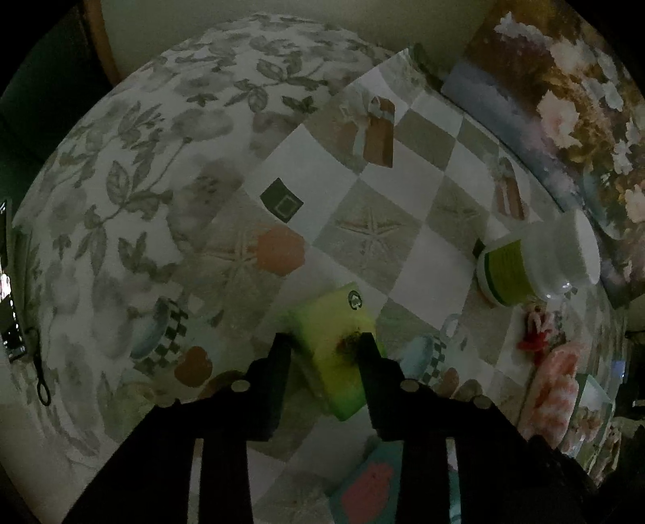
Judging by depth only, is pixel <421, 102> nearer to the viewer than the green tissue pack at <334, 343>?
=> No
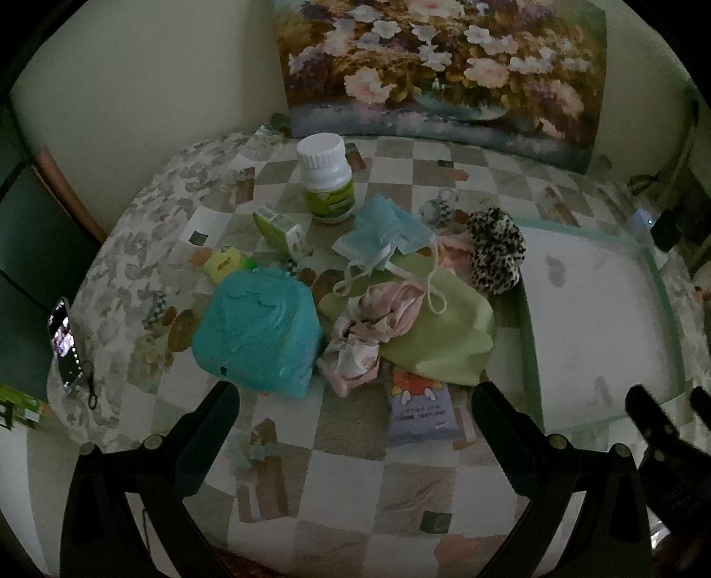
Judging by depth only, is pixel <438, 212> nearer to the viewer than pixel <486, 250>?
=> No
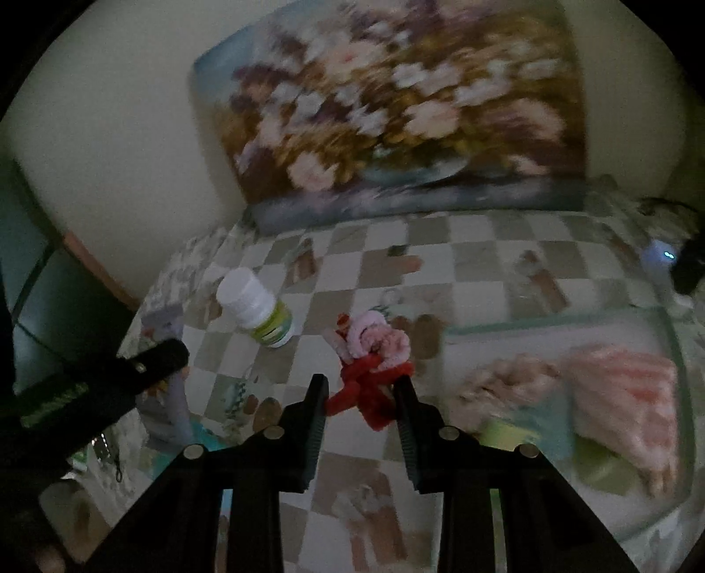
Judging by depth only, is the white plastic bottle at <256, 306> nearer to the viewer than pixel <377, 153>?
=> Yes
